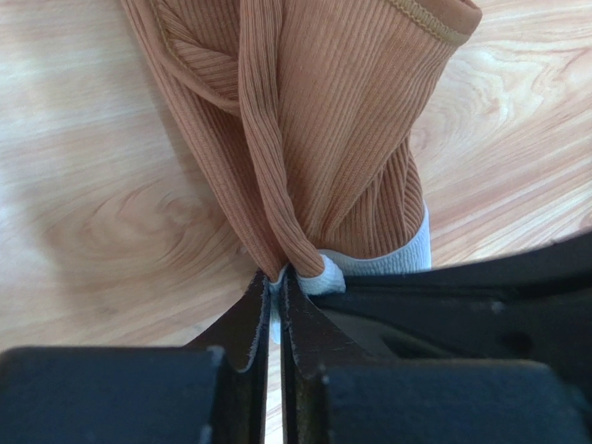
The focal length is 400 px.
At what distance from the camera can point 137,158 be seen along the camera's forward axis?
0.120 metres

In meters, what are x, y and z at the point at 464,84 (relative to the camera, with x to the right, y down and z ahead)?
(0.077, -0.063, 0.186)

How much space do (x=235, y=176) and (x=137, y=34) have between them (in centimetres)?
4.8

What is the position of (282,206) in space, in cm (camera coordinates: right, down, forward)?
(-0.5, -0.5, 12.6)

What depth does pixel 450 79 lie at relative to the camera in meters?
0.180

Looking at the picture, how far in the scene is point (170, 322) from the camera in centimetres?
13.8

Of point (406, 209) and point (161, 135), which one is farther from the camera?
point (406, 209)

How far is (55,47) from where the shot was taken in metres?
0.102

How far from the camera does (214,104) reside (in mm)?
121

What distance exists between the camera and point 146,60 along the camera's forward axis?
11.3cm

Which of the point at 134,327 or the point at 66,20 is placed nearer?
the point at 66,20

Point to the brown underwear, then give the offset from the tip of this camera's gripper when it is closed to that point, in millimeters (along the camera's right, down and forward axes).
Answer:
(322, 139), offset (16, -46, -26)

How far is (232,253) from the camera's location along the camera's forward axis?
144 millimetres

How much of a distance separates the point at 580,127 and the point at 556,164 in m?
0.028

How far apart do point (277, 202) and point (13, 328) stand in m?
0.087

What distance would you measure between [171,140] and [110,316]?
6.0 cm

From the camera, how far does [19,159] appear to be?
10.4 cm

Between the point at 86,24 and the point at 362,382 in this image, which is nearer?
the point at 362,382
